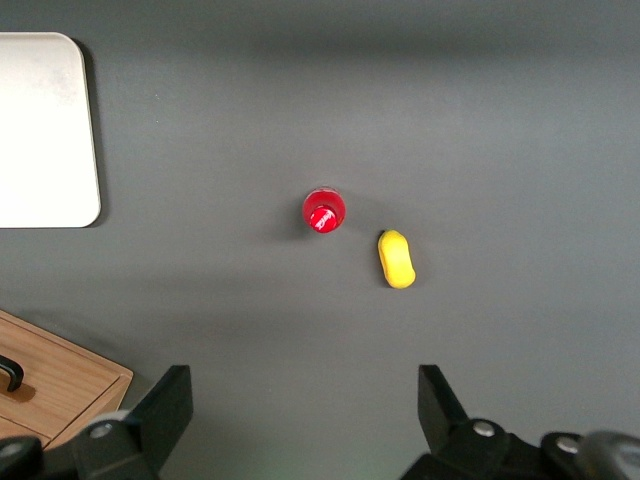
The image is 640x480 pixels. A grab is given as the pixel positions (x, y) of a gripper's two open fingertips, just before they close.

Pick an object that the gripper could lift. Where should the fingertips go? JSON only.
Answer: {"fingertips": [[297, 210], [346, 209]]}

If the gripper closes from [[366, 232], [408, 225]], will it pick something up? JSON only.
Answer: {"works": false, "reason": "slips"}

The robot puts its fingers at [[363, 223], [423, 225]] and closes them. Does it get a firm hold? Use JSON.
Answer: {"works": false, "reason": "slips"}

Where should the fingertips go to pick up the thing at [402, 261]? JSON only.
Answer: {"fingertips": [[373, 261], [414, 252]]}

